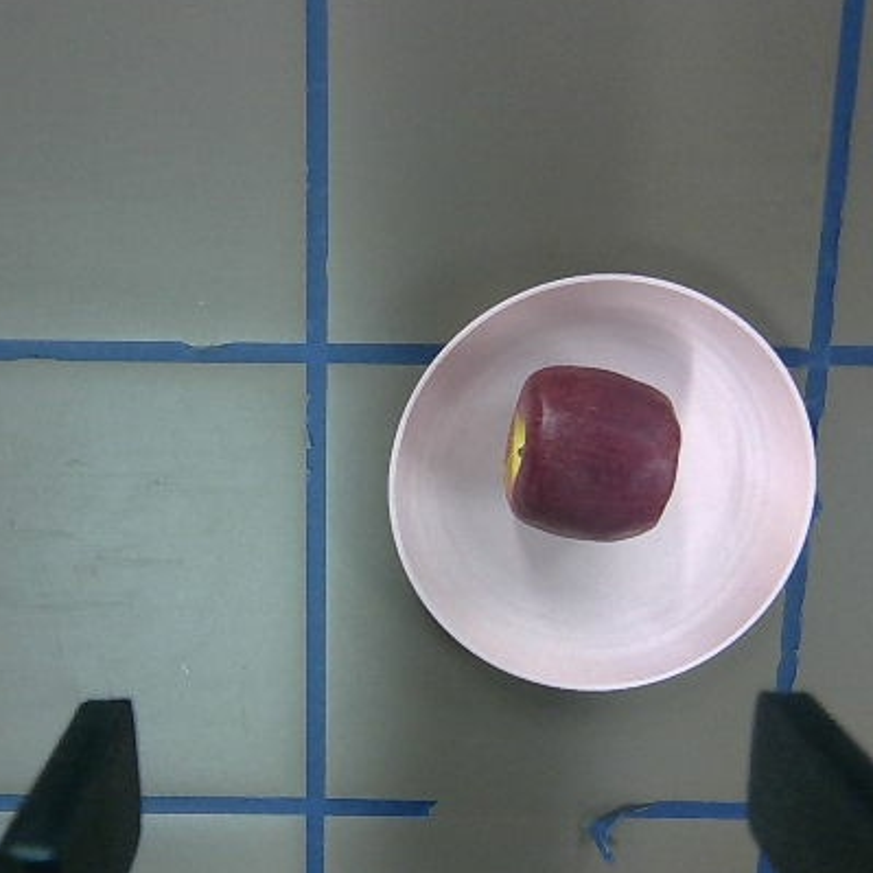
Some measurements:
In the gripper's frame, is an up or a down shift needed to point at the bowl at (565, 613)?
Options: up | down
down
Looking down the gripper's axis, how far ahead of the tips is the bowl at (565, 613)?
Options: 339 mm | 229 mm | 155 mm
339 mm
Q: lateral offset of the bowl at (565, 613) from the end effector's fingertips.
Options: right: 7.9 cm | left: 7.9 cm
right: 7.9 cm
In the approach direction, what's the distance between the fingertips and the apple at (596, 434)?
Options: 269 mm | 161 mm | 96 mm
269 mm
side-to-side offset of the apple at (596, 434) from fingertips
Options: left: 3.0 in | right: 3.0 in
right: 3.0 in
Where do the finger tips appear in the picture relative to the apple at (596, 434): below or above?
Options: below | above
below
